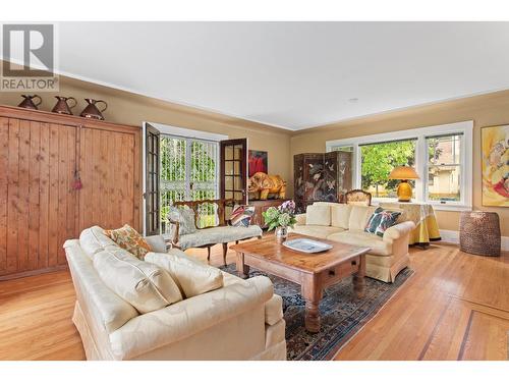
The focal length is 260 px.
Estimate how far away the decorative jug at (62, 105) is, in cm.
324.6
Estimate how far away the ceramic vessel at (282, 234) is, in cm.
294.9
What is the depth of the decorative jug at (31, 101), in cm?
309.8
